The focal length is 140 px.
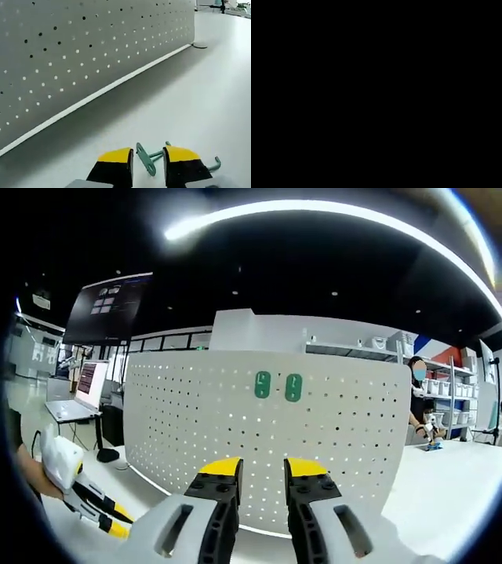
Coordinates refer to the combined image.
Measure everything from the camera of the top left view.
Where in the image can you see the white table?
(224, 98)

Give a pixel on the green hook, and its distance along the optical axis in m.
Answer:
[147, 158], 0.138 m

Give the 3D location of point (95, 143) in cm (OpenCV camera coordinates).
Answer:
(-4.6, 7.2, 19.2)

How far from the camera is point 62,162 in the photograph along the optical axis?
0.560 ft

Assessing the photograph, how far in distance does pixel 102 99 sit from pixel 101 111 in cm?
3.4

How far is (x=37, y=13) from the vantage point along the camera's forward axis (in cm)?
15.2

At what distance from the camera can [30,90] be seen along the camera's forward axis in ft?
0.64

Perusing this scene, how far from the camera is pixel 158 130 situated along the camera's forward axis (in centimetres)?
18.8

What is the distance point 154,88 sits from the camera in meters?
0.27

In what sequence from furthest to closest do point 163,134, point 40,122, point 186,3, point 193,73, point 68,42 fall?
point 186,3 > point 193,73 > point 40,122 > point 68,42 > point 163,134

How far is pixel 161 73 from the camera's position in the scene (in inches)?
12.18

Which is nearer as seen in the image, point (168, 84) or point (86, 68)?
point (86, 68)

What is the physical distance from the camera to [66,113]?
0.842ft

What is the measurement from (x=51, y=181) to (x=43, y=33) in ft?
0.70

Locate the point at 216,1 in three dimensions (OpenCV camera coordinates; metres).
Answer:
(1.271, -1.344, 1.345)

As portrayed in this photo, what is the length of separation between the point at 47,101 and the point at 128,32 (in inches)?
8.05

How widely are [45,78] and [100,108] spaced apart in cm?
11.3

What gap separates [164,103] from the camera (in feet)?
0.76

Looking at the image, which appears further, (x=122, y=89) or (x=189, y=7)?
(x=189, y=7)
